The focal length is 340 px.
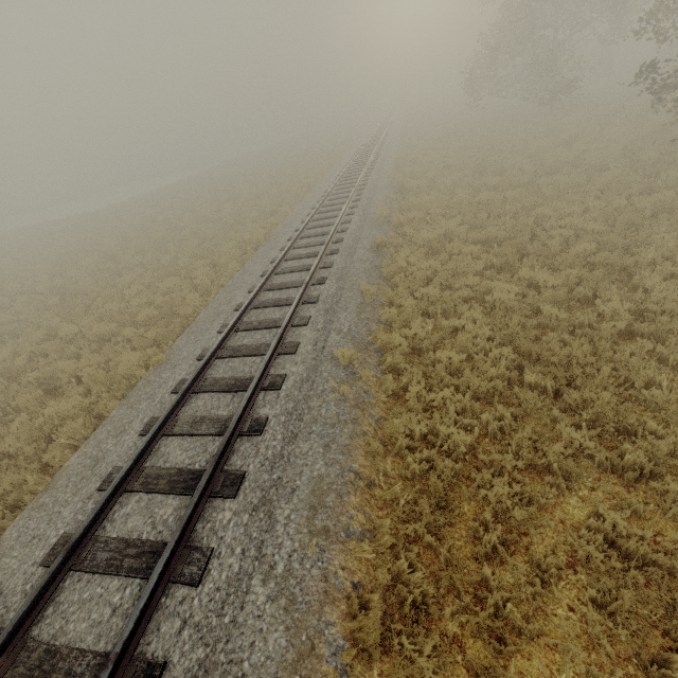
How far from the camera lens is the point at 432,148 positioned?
25.3m

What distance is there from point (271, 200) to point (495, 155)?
1389 cm

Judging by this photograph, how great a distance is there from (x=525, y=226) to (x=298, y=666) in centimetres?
1208

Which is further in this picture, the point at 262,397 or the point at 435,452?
the point at 262,397

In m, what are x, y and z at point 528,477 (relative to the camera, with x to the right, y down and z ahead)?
(2.75, 2.01, 4.93)

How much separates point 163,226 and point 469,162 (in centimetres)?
1953

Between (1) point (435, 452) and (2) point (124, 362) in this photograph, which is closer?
(1) point (435, 452)

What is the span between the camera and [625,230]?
32.3 ft

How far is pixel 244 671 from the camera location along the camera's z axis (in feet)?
11.2

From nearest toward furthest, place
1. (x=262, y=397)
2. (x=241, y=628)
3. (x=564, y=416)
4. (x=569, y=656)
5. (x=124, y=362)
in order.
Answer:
1. (x=569, y=656)
2. (x=241, y=628)
3. (x=564, y=416)
4. (x=262, y=397)
5. (x=124, y=362)

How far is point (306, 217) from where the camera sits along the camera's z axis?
53.3 feet

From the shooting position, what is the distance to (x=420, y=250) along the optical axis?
37.4 ft

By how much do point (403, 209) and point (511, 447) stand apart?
12.8 metres

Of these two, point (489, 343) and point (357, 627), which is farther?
point (489, 343)

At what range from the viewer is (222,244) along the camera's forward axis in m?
17.1

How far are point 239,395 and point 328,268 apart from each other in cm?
555

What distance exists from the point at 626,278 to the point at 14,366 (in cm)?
1736

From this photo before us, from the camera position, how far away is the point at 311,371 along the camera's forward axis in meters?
6.96

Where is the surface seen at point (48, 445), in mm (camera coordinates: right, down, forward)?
(-6658, 2438, 7762)

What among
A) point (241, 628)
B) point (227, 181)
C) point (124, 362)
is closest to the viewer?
point (241, 628)

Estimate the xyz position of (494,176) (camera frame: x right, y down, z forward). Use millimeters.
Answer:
(7382, -7735, 16125)

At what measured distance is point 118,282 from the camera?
51.1ft
